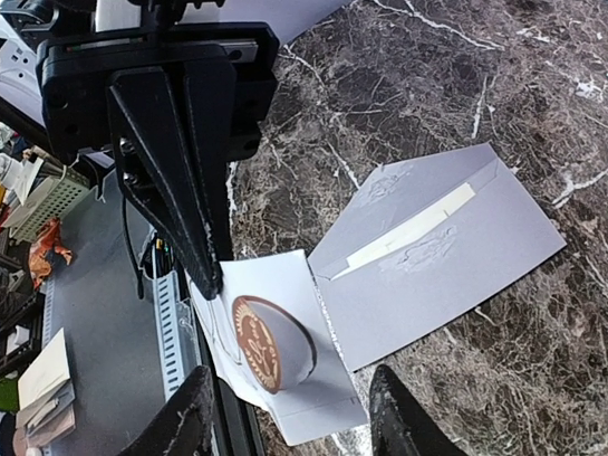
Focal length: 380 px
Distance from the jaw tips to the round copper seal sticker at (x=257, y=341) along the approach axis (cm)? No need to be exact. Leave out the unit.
1
